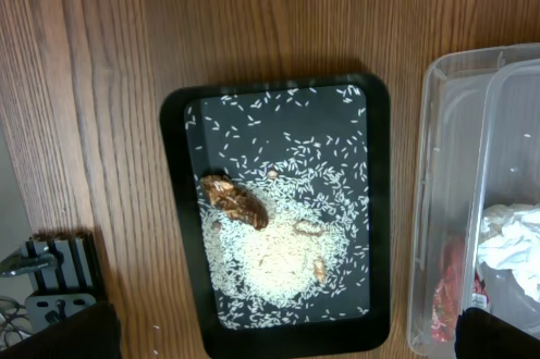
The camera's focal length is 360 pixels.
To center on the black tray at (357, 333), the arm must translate right.
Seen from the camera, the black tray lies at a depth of 394 mm.
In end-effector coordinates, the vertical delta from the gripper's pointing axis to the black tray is 239 mm down.
